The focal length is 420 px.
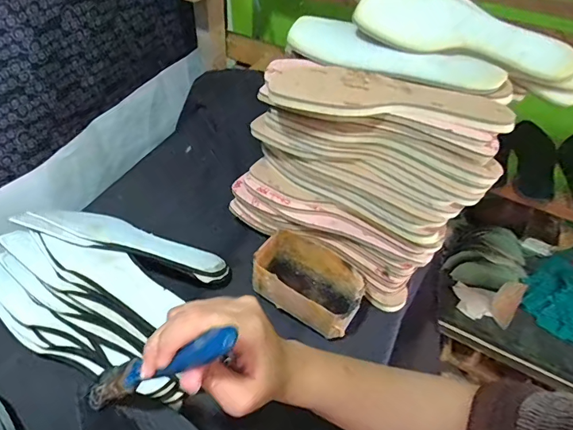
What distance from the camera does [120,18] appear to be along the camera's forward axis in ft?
2.549

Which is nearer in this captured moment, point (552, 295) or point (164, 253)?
point (164, 253)

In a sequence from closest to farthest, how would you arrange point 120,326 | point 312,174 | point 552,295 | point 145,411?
point 145,411 < point 120,326 < point 312,174 < point 552,295

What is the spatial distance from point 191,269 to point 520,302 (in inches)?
26.60

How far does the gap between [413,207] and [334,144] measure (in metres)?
0.108

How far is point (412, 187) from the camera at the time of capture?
1.511 feet

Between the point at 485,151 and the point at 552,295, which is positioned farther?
the point at 552,295

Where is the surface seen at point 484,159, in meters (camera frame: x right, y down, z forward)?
(0.191, -0.054, 0.434)

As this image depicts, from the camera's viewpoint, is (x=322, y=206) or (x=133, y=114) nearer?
(x=322, y=206)

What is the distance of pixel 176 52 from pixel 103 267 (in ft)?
2.076

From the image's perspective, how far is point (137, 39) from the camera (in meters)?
0.835

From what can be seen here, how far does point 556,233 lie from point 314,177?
761mm

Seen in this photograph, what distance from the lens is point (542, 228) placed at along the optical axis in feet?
3.337

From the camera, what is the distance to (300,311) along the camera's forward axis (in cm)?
49.0

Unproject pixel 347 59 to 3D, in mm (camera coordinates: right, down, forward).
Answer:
(74, -193, 532)

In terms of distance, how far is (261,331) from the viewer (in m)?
0.269

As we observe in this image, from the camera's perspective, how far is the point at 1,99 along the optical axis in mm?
611

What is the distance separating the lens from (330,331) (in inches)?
19.14

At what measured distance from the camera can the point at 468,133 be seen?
0.433 metres

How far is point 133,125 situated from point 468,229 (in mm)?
766

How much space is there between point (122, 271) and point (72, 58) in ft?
1.477

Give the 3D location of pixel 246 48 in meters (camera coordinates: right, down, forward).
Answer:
(-0.097, -0.392, 0.987)

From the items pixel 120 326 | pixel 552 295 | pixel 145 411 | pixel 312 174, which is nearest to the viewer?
pixel 145 411
